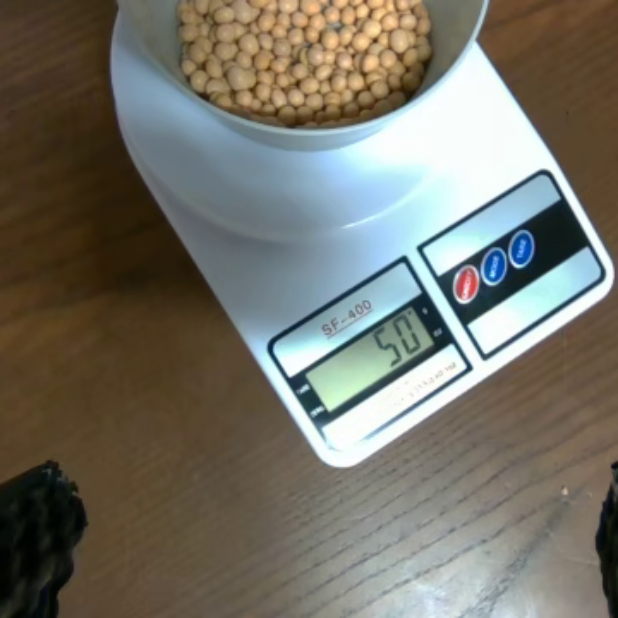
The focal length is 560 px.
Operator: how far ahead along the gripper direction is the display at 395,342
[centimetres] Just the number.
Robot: 12.8
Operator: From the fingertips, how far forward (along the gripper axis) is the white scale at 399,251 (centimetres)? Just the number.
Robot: 14.5
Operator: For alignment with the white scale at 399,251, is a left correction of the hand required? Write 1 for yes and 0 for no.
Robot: 0
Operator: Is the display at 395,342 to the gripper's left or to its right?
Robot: right
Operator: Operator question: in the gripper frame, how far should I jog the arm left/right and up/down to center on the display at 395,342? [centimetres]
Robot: right by 2.1, down by 4.0
